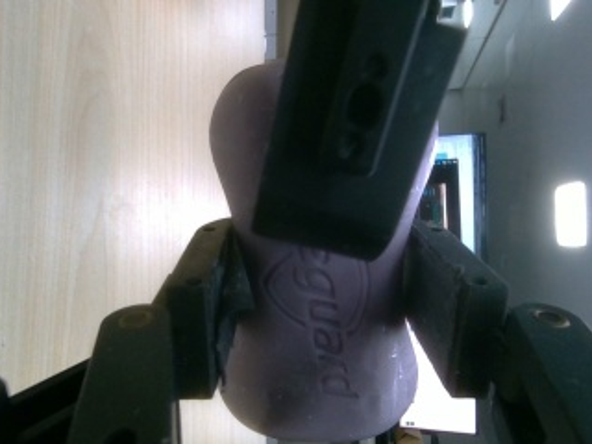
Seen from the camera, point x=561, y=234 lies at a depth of 3.4 m.
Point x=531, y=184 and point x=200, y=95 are 4.0 m apart.
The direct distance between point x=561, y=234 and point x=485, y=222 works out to 0.8 m.
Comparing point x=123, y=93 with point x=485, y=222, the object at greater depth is point x=485, y=222.
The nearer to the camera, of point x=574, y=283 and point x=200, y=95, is point x=200, y=95.
